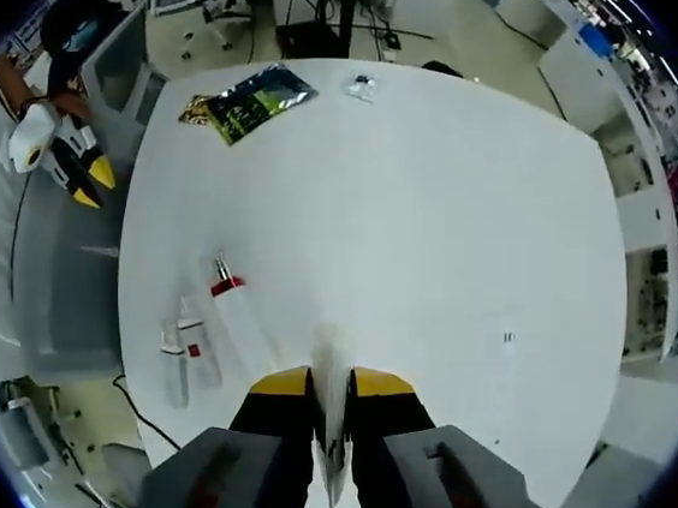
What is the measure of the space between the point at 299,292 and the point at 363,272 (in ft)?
0.26

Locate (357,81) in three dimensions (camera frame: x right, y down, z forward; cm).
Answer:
(3.2, -28.3, 34.5)

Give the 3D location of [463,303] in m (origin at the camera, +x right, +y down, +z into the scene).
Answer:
(0.166, 0.065, 0.306)

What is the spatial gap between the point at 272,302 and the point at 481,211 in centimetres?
31.3

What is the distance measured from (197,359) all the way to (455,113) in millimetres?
522

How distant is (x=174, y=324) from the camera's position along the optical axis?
0.848 ft

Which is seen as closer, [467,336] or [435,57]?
[467,336]

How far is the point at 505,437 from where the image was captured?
0.28 meters

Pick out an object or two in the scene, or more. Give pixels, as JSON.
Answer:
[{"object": "white tube", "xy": [329, 372]}]

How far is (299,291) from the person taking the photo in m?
0.29

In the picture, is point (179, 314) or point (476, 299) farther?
point (476, 299)

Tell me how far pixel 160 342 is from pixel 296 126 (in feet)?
1.18

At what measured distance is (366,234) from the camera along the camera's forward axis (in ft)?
1.01

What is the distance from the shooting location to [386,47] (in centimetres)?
122.4

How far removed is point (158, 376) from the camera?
261 millimetres

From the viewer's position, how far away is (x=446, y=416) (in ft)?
0.93

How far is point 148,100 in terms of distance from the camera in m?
0.60

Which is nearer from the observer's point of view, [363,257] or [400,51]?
[363,257]
